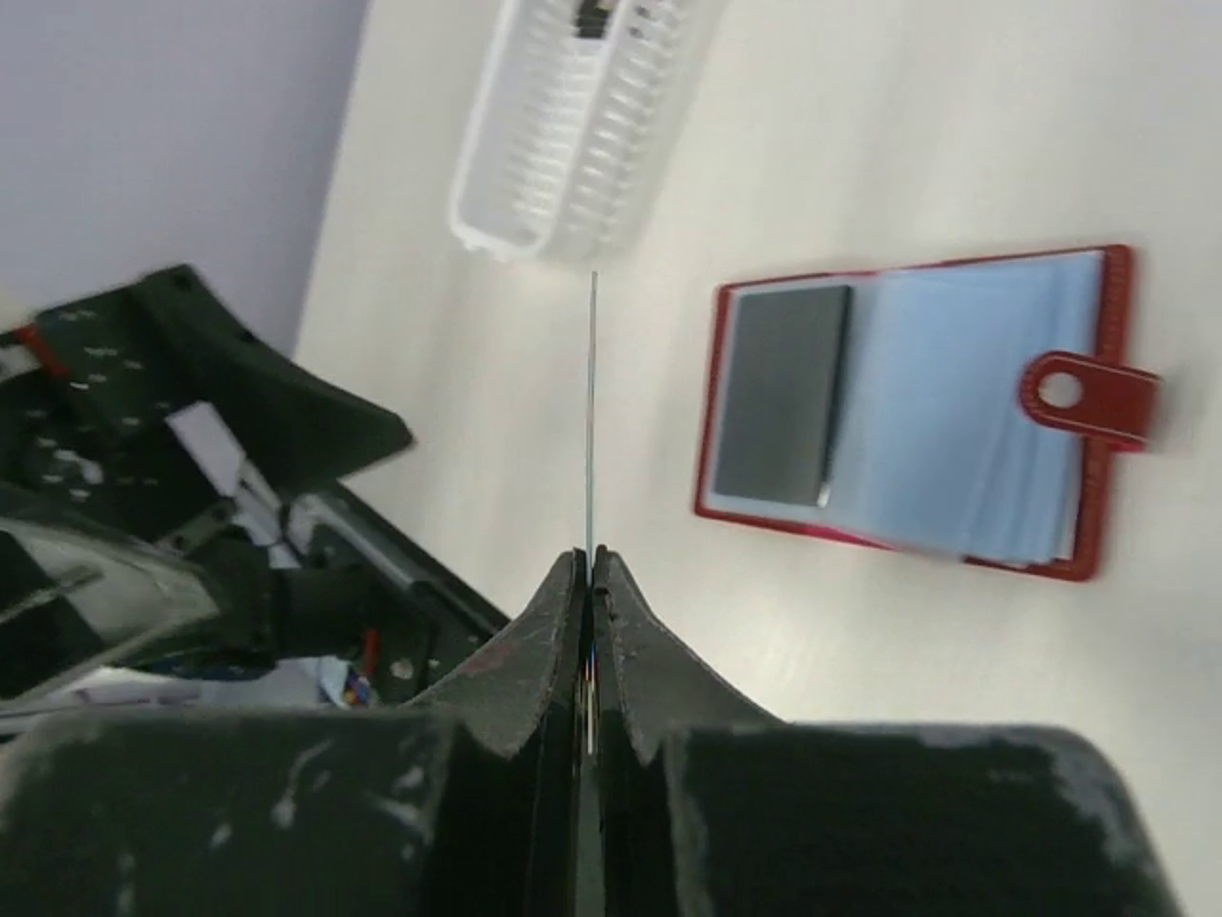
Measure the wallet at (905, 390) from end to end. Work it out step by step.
Physical size ≈ 16.5 cm
Endpoints: (708, 369), (1151, 418)
Size in pixels = sqrt((1151 - 708)^2 + (418 - 369)^2) = 446 px
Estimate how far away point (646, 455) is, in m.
0.361
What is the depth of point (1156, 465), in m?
0.215
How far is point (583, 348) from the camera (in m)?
0.401
